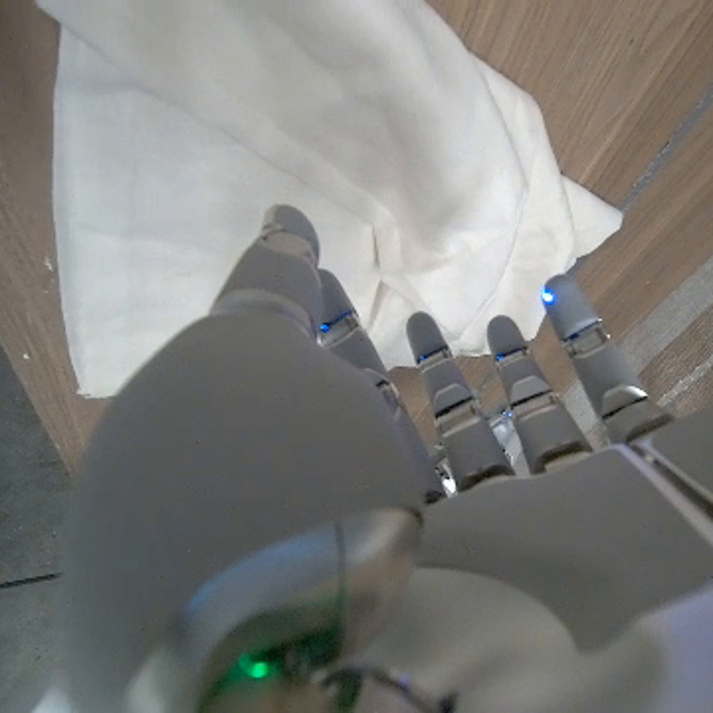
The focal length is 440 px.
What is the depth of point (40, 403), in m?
0.31
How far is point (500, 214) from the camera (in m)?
0.26
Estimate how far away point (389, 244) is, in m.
0.30
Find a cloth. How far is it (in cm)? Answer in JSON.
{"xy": [323, 107], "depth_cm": 20.5}
